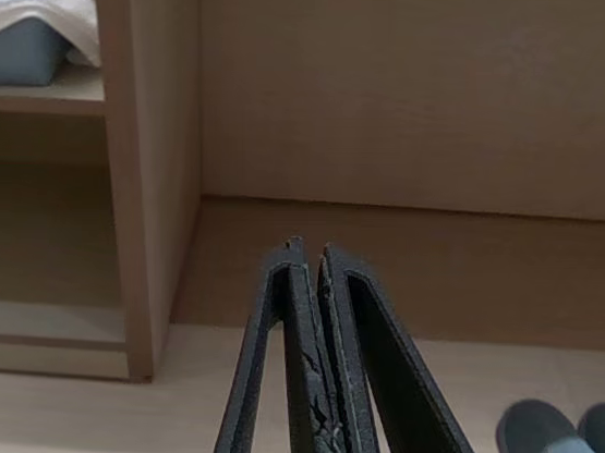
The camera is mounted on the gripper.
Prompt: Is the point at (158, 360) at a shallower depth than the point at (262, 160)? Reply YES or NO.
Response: YES

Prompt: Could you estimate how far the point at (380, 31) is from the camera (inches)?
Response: Close to 49.8 inches.

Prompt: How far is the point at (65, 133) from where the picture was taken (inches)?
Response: Around 52.2 inches.

